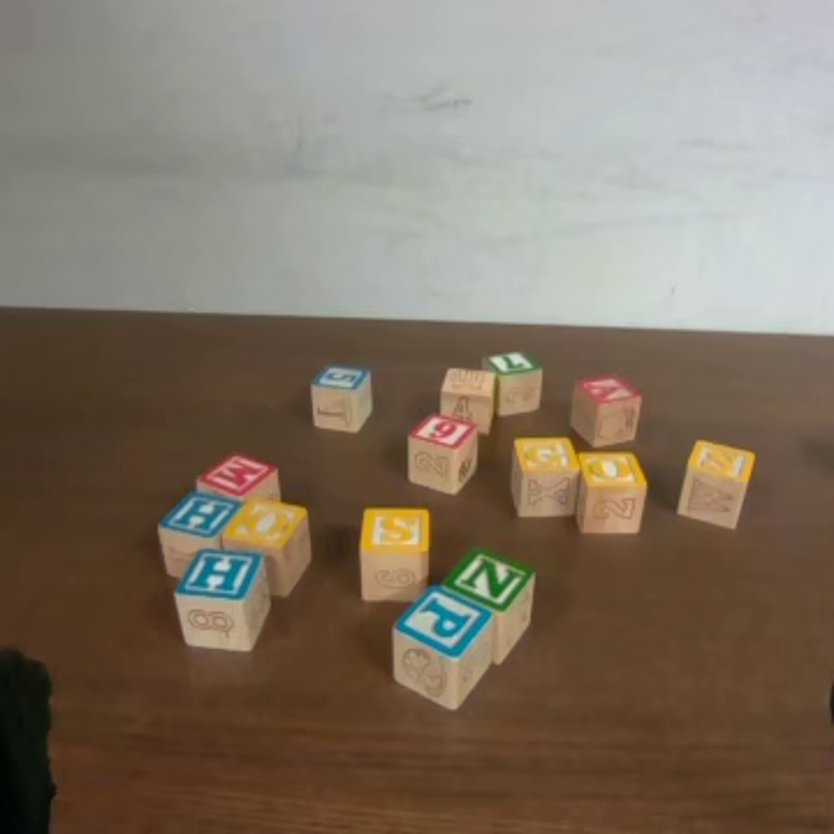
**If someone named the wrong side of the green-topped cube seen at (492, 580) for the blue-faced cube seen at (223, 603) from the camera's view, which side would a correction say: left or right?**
left

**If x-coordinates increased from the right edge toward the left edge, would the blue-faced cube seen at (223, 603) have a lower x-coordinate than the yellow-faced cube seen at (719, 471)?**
no

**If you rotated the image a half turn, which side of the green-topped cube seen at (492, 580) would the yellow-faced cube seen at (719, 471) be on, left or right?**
left

